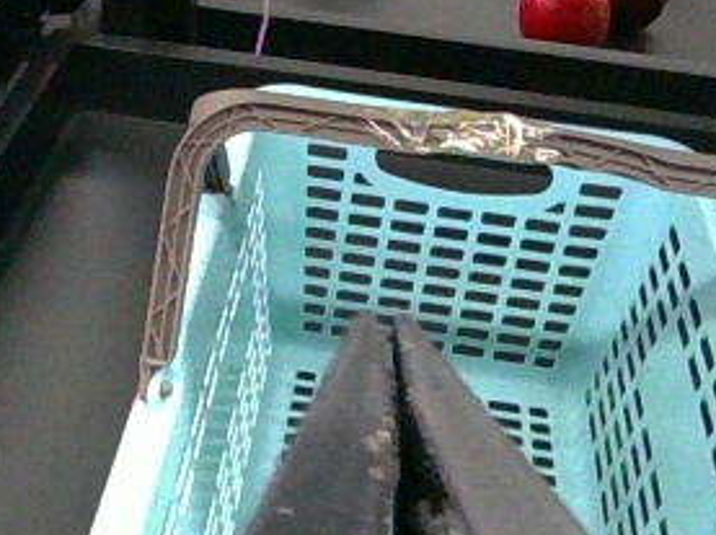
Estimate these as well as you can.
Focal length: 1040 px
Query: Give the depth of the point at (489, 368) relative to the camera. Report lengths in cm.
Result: Roughly 73.3 cm.
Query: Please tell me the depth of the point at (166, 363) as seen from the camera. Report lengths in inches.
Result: I'd estimate 16.5 in.
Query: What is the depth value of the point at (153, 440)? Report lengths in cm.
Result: That's 41.7 cm.
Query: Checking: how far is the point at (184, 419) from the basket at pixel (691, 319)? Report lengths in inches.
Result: They're about 11.2 in apart.
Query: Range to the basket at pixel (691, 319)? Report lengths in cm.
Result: The depth is 57.3 cm.
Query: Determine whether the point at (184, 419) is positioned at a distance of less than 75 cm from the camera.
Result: yes
